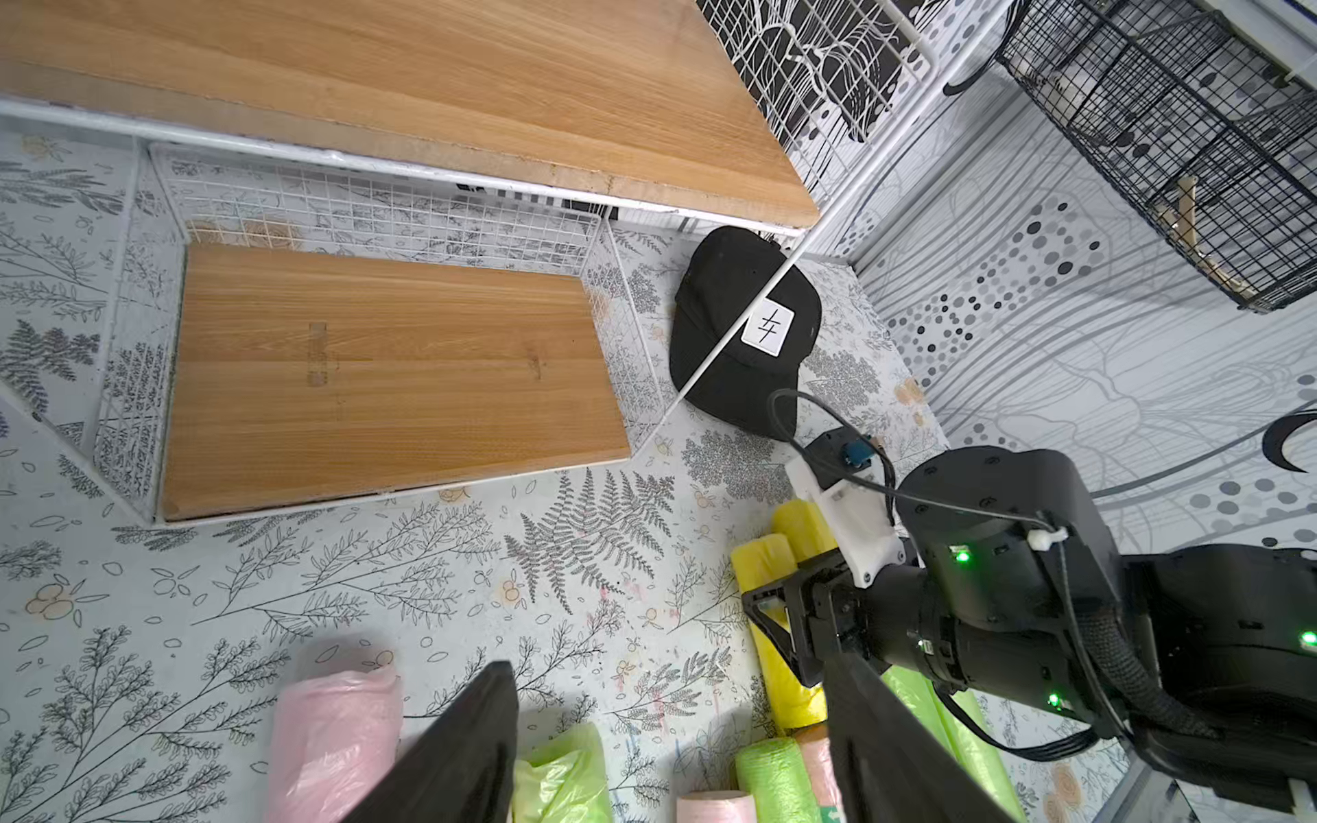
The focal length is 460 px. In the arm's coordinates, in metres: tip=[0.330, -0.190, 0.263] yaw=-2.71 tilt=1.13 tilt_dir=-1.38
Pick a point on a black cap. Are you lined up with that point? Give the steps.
Black cap: at (734, 261)
Spot straight below the gripper: (479, 725)
Offset right in the image ≈ 0.159 m
Offset up in the image ≈ 0.387 m
Image right, in the arm's axes = (cos(yaw), sin(yaw)) = (cos(-2.71), sin(-2.71)) = (-0.908, -0.418)
Image up, in the arm's axes = (-sin(yaw), cos(yaw)) = (0.418, -0.908)
Move = offset right * image right + offset up * image up = 0.159 * (-0.908, -0.418) + 0.387 * (0.418, -0.908) = (0.017, -0.418) m
New position = tip + move = (0.330, -0.190) + (0.017, -0.418) = (0.347, -0.608) m
Distance to move = sqrt(0.017^2 + (-0.418)^2) = 0.418 m
Lined up (within 0.02 m)? 0.418 >= 0.02, so no
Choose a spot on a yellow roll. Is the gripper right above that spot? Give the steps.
Yellow roll: at (761, 561)
Spot straight below the gripper: (479, 725)
Offset right in the image ≈ 0.193 m
Offset up in the image ≈ 0.109 m
Image right, in the arm's axes = (cos(yaw), sin(yaw)) = (cos(-2.71), sin(-2.71)) = (-0.908, -0.418)
Image up, in the arm's axes = (-sin(yaw), cos(yaw)) = (0.418, -0.908)
Move = offset right * image right + offset up * image up = 0.193 * (-0.908, -0.418) + 0.109 * (0.418, -0.908) = (-0.130, -0.180) m
New position = tip + move = (0.330, -0.190) + (-0.130, -0.180) = (0.200, -0.370) m
Distance to move = sqrt((-0.130)^2 + (-0.180)^2) = 0.222 m
Lined up (within 0.02 m)? 0.222 >= 0.02, so no
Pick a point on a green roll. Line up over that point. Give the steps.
Green roll: at (770, 764)
Spot straight below the gripper: (479, 725)
Offset right in the image ≈ 0.184 m
Offset up in the image ≈ -0.019 m
Image right, in the arm's axes = (cos(yaw), sin(yaw)) = (cos(-2.71), sin(-2.71)) = (-0.908, -0.418)
Image up, in the arm's axes = (-sin(yaw), cos(yaw)) = (0.418, -0.908)
Move = offset right * image right + offset up * image up = 0.184 * (-0.908, -0.418) + (-0.019) * (0.418, -0.908) = (-0.175, -0.060) m
New position = tip + move = (0.330, -0.190) + (-0.175, -0.060) = (0.155, -0.250) m
Distance to move = sqrt((-0.175)^2 + (-0.060)^2) = 0.185 m
Lined up before the move (within 0.02 m)? 0.185 >= 0.02, so no
